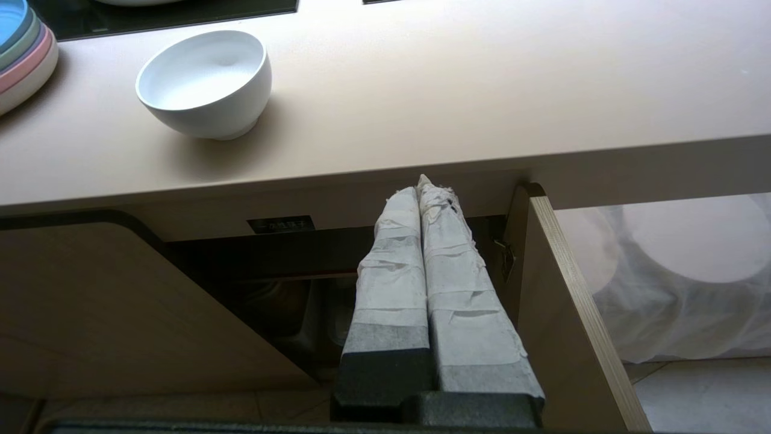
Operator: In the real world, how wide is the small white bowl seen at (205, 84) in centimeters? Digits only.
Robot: 11.7
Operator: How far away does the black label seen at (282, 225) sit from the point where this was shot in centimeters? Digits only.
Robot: 41.6
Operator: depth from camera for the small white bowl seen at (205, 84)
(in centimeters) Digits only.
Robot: 38.8
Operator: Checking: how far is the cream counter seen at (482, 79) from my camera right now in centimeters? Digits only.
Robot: 38.3
